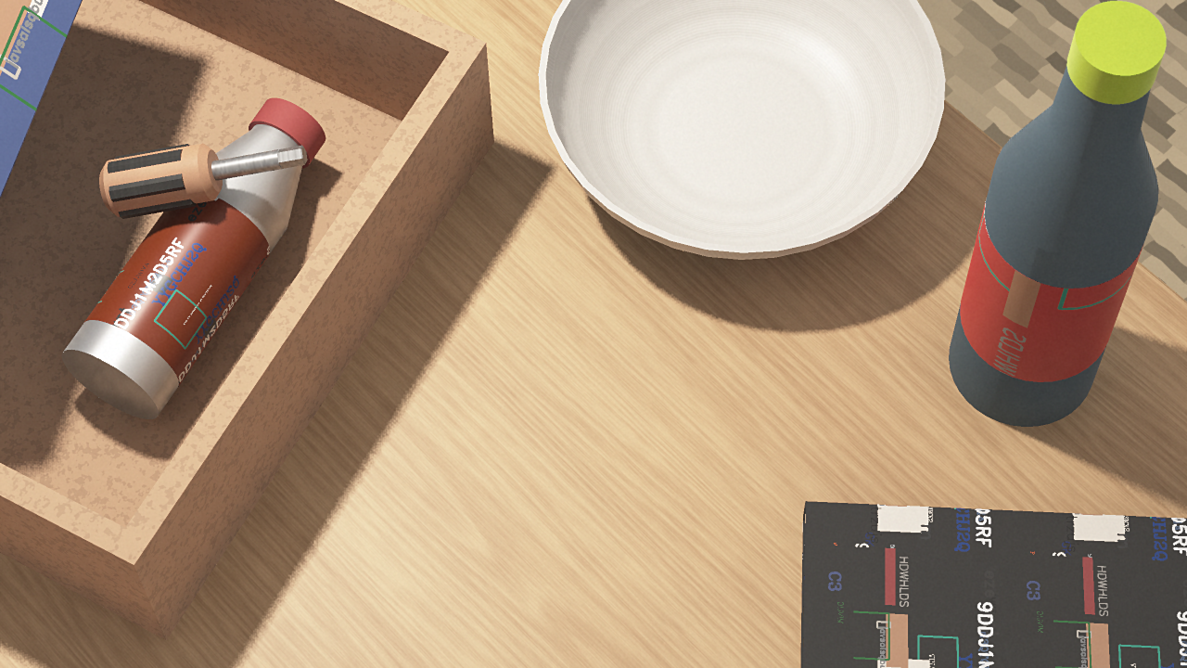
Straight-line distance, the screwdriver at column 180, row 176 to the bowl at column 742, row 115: 24.7 centimetres.
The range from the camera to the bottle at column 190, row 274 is 100.6 centimetres.
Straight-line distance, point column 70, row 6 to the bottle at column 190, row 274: 11.5 centimetres.
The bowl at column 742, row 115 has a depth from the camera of 108.9 centimetres.
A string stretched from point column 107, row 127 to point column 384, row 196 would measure 16.6 centimetres.
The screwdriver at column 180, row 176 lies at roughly 99.9 centimetres from the camera.
